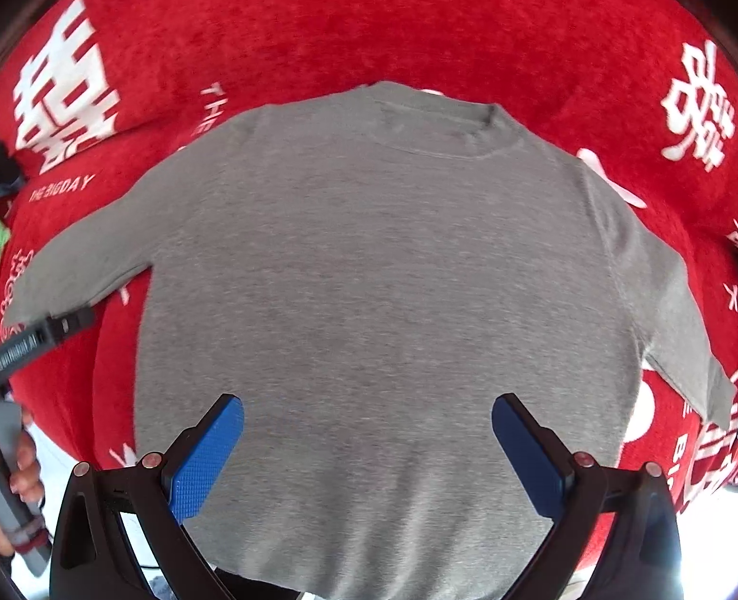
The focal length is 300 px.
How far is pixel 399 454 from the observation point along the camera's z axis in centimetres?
16.3

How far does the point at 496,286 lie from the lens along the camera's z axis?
19.0 cm

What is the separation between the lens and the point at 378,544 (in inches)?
5.87

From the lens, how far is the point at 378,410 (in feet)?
0.558

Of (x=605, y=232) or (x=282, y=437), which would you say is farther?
(x=605, y=232)

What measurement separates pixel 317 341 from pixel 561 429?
0.601 ft

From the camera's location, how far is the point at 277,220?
0.653 feet

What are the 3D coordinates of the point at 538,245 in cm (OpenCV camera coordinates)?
(13.0, -4.4, 19.8)

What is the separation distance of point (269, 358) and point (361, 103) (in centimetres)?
23.7

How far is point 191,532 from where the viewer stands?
15.8cm

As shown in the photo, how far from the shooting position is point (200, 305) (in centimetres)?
18.9

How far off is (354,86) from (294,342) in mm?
255

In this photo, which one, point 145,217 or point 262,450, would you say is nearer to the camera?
point 262,450

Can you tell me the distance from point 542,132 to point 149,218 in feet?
1.344

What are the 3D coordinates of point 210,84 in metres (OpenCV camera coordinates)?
(-0.188, -0.261, 0.243)

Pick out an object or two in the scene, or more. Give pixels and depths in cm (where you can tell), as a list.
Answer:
- plain grey knit sweater [374, 293]: 18.8 cm
- red plush blanket [374, 34]

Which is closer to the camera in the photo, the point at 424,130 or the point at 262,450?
the point at 262,450

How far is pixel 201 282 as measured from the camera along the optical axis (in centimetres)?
19.2
